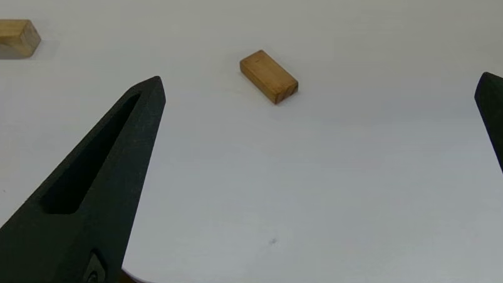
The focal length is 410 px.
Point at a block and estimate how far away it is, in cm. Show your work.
Location: (265, 73)
Edge pixels: (257, 87), (279, 65)
Span in pixels = sqrt((279 - 257)**2 + (87 - 65)**2) = 31 px
Physical span ~ 3.1 cm
Depth = focal length * physical span / span in pixels = 410 * 3.1 / 31 = 41.0 cm
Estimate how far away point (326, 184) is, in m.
0.336
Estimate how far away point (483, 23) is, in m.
0.479
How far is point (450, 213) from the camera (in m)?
0.319
